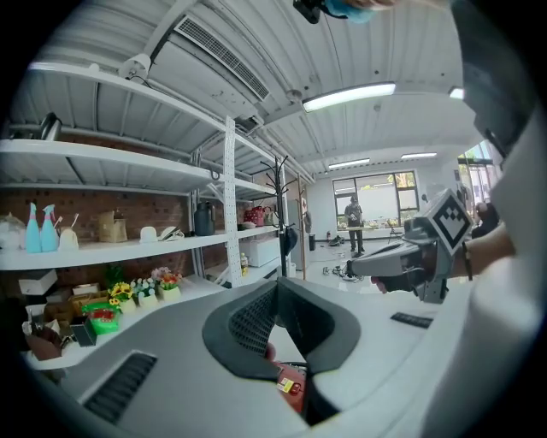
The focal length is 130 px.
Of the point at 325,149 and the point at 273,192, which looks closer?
the point at 273,192

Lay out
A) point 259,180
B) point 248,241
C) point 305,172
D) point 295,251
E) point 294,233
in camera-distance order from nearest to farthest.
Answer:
point 294,233, point 248,241, point 259,180, point 295,251, point 305,172

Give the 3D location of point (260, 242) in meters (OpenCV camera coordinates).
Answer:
(-0.159, 0.258, 1.336)

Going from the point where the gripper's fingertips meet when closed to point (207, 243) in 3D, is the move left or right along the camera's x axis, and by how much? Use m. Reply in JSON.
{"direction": "left", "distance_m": 0.413}

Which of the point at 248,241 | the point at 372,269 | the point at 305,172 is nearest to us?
the point at 372,269

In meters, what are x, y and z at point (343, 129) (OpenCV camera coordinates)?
(1.419, -1.857, 2.209)

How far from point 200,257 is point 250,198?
3.375 feet

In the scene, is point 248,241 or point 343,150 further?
point 343,150

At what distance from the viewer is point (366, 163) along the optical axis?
404.7cm

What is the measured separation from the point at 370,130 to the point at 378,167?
260.7 cm

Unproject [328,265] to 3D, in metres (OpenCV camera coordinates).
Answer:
(1.161, 1.039, 2.604)

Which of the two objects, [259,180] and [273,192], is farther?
[259,180]

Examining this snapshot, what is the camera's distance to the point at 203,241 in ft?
2.26

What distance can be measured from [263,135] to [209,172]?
157.5cm

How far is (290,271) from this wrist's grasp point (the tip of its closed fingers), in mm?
1805

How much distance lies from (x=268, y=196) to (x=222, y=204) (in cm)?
63.7

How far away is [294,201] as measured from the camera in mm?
2495

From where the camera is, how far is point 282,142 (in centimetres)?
270.5

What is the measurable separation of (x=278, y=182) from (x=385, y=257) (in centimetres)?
115.5

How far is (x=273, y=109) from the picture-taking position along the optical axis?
1717 millimetres

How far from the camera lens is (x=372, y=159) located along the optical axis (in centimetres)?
363.4

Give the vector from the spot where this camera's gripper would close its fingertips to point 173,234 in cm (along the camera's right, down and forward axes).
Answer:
(-57.3, 3.9, 49.1)

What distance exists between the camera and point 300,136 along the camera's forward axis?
2.50 metres

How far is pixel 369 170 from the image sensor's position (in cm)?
413.1

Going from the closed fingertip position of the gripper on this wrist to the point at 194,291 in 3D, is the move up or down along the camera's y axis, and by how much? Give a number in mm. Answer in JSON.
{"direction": "down", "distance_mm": 500}

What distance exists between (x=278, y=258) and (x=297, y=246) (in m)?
1.01

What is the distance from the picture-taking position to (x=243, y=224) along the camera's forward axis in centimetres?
107.2
